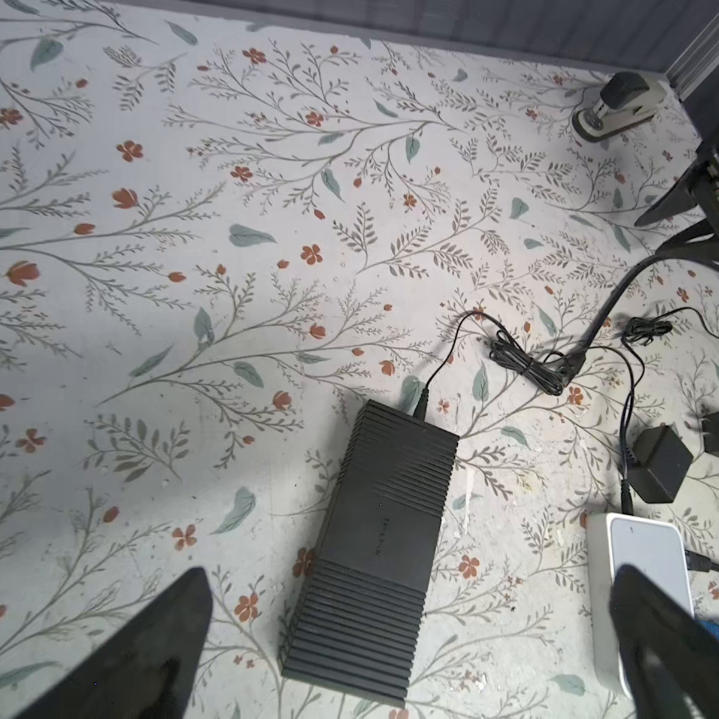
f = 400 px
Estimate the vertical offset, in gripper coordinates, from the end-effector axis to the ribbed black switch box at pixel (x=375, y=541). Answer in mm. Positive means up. -102
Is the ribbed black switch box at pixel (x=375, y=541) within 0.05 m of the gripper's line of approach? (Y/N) N
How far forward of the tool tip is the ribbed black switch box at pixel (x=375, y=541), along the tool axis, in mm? 101
